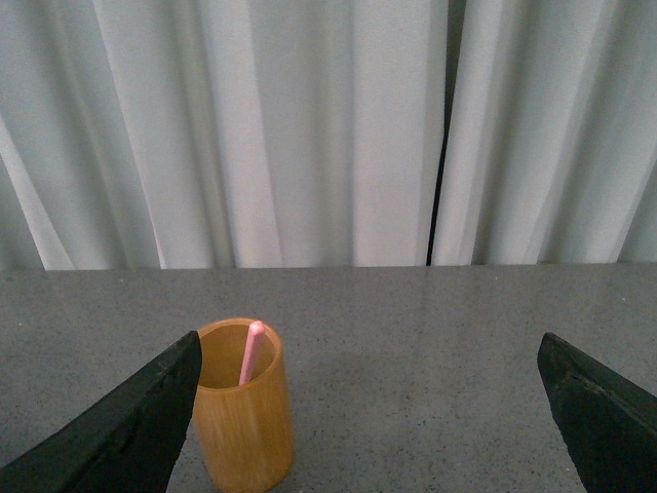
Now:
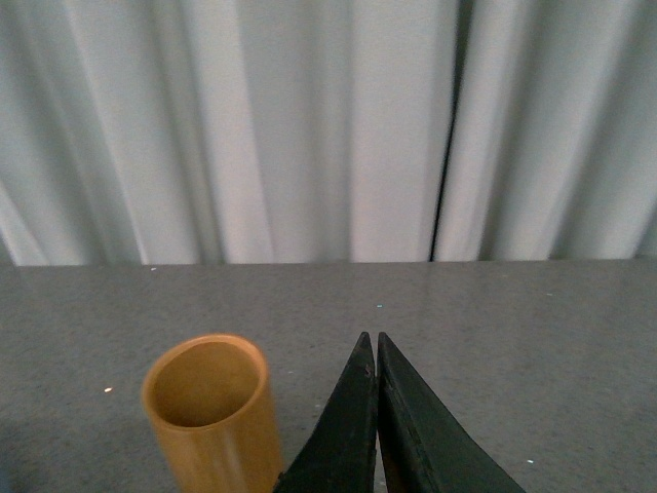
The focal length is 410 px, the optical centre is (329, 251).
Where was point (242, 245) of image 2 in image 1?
[253, 250]
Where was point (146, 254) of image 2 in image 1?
[164, 258]
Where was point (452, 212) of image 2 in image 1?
[446, 219]
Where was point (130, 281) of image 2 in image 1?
[150, 283]
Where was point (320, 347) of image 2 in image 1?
[326, 340]
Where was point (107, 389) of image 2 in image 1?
hidden
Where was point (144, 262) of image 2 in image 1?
[162, 266]
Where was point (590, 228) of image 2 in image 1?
[576, 234]
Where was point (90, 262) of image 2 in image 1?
[113, 267]
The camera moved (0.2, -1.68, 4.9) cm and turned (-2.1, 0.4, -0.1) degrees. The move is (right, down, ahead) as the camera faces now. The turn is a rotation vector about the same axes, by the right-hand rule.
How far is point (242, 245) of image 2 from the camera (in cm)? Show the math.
In image 1: (253, 250)
Lens distortion: small
Without the rotation = (253, 250) rotated by (2.1, -0.4, 0.1) degrees = (250, 235)
Shift in y = 235 − 245 = -10 px
Pixels from centre = 235 − 251 = -16 px
Depth = (focal length × move down − pixels from centre × move ahead) / shift = (410 × (-1.68) − (-16) × 4.9) / (-10) = (-688.8 − (-78.4)) / (-10) = -610.4 / (-10) = 61.0 cm
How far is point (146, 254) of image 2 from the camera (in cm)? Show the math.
In image 1: (164, 258)
Lens distortion: small
Without the rotation = (164, 258) rotated by (2.1, -0.4, 0.1) degrees = (161, 243)
Shift in x = 161 − 146 = 15 px
Pixels from centre = 161 − 329 = -168 px
Depth = (focal length × move right − pixels from centre × move ahead) / shift = (410 × 0.2 − (-168) × 4.9) / 15 = (82 − (-823.2)) / 15 = 905.2 / 15 = 60.3 cm
